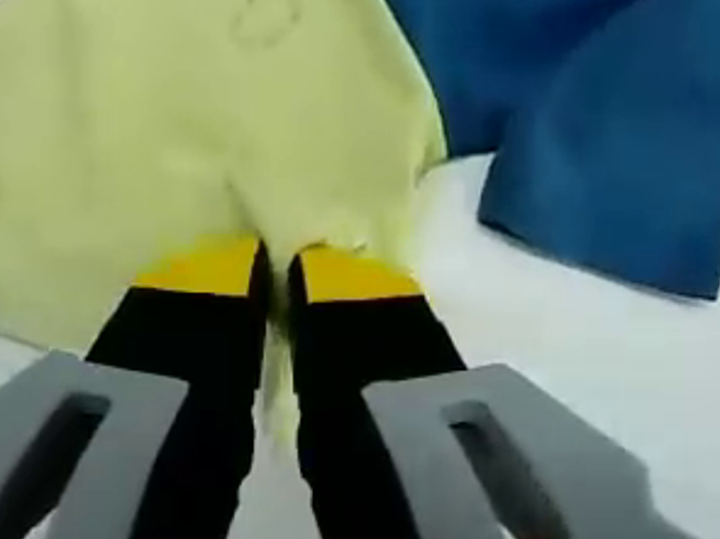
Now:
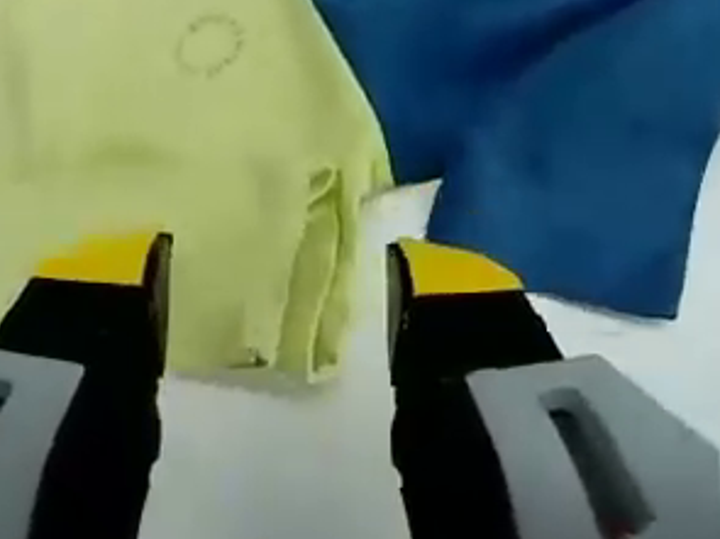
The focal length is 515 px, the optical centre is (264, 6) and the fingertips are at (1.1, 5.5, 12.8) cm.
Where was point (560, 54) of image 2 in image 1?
[612, 27]
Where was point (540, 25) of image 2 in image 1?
out of view
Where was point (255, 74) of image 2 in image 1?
[311, 48]
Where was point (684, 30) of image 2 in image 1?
out of view
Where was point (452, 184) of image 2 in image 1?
[505, 157]
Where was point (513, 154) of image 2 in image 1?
[566, 129]
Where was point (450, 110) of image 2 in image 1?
[505, 83]
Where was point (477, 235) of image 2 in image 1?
[528, 209]
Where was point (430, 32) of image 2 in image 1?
[486, 4]
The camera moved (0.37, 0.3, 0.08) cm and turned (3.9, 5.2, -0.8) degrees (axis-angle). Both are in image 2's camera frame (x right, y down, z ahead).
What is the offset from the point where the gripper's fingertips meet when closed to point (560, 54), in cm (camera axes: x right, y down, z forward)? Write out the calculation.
In image 1: (612, 27)
Lens distortion: too large to triangulate
Estimated depth ≈ 15.5 cm
Right of the camera ≈ 10.1 cm
Down from the camera ≈ 1.6 cm
From the fingertips = (right, down, depth) - fingertips = (10.1, 1.6, 15.5) - (1.1, 5.5, 12.8) = (9.0, -3.9, 2.7) cm
Would closing now pinch that exact spot? no
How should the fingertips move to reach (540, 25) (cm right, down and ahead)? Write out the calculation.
In image 1: out of view, so can't triangulate
Estimated depth ≈ 16.6 cm
Right of the camera ≈ 9.9 cm
Down from the camera ≈ 0.7 cm
From the fingertips = (right, down, depth) - fingertips = (9.9, 0.7, 16.6) - (1.1, 5.5, 12.8) = (8.8, -4.8, 3.8) cm
Would closing now pinch that exact spot? no
